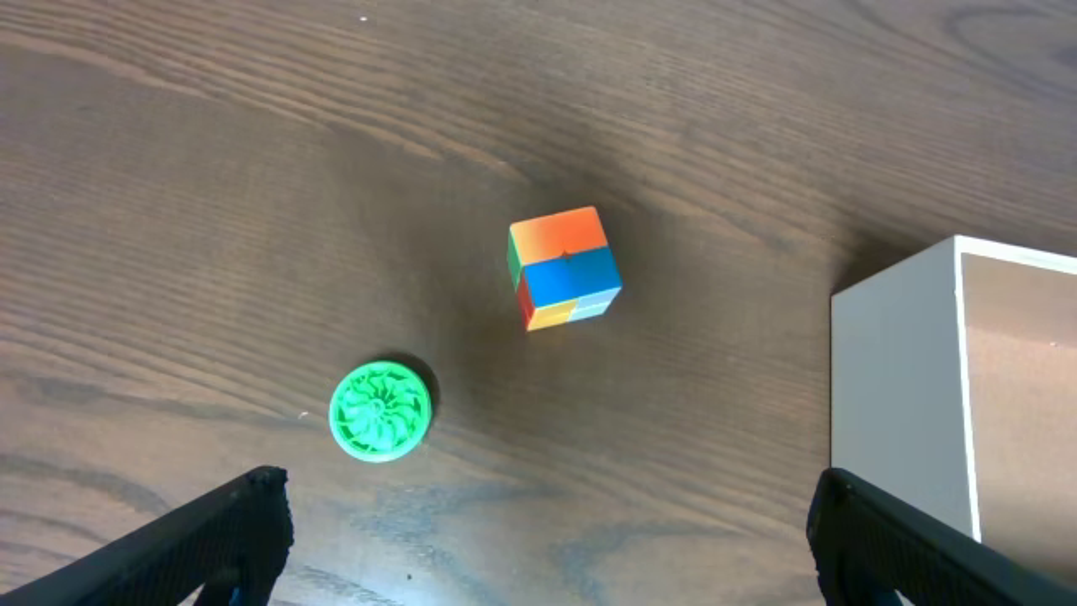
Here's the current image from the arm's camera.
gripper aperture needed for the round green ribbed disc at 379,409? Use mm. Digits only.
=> 53
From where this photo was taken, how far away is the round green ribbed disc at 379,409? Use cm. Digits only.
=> 28.2
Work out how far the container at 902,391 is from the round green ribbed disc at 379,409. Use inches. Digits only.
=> 10.6
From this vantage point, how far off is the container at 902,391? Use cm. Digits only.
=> 27.7
